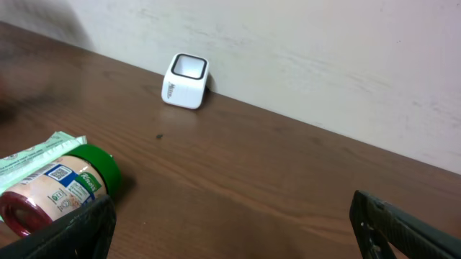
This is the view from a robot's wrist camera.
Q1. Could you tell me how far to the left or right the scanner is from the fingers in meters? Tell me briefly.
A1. 0.088 meters left, approximately.

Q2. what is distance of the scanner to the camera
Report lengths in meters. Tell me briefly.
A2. Maybe 0.474 meters.

